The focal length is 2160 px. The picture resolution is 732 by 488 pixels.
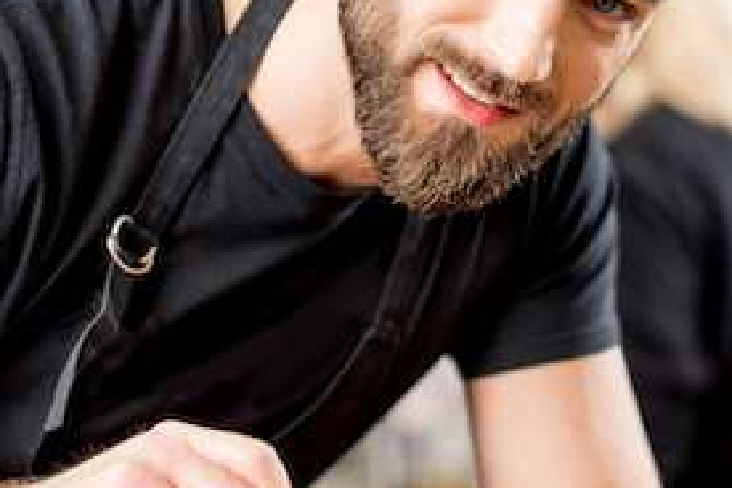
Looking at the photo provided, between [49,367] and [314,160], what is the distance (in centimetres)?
23

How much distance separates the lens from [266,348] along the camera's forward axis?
156 centimetres

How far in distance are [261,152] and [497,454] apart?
319 millimetres

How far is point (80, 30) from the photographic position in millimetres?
1459

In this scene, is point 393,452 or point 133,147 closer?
point 133,147

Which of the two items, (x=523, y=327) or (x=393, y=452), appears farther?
(x=393, y=452)

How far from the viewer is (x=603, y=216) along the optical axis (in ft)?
5.60

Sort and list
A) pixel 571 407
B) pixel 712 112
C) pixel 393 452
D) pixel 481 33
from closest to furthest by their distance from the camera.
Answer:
pixel 481 33 → pixel 571 407 → pixel 712 112 → pixel 393 452

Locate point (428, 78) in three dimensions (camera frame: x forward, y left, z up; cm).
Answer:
(139, -4, 11)

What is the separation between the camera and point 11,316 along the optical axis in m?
1.47

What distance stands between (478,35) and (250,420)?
0.36m

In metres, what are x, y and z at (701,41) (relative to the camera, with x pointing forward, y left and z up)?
(2.45, -0.38, 0.23)

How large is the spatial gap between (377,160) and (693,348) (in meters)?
1.09

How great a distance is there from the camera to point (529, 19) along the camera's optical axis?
134 cm

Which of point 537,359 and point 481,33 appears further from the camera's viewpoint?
point 537,359

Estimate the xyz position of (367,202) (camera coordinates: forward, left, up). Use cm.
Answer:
(155, 0, 3)

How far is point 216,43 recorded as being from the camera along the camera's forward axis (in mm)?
1530

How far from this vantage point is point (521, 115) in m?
1.40

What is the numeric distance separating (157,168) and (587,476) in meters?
0.40

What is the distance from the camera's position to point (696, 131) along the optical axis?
8.03 feet

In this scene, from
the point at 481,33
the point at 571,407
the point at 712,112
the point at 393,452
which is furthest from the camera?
the point at 393,452

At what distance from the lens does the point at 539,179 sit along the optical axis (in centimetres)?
164

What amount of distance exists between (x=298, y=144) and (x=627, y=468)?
0.36 meters
